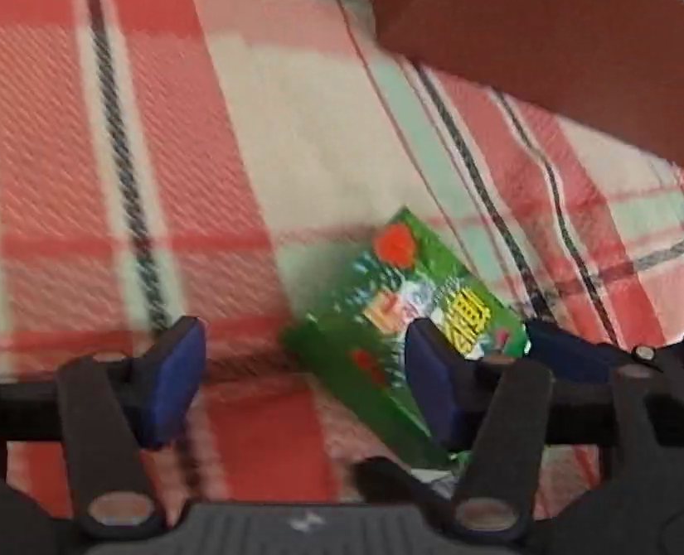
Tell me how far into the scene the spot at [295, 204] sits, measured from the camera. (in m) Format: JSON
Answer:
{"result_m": 0.202}
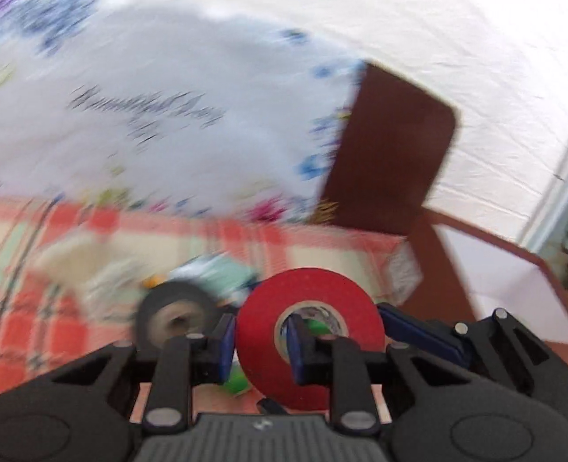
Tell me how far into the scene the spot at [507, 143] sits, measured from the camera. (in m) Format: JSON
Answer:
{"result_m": 0.530}
